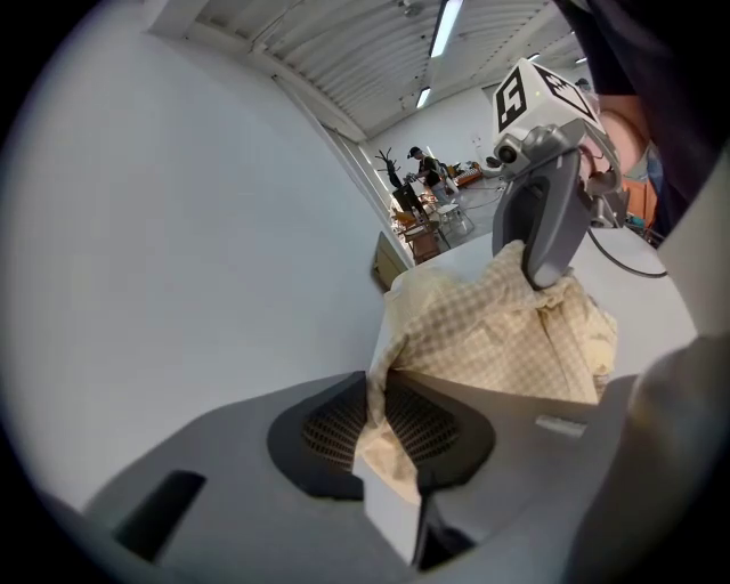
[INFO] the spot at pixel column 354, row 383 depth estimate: 9.4 cm
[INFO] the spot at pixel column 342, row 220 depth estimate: 79.9 cm
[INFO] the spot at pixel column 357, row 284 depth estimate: 66.5 cm
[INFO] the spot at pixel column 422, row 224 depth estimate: 175.3 cm
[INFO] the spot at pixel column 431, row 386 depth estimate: 8.0 cm
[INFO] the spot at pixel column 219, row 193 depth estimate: 29.1 cm
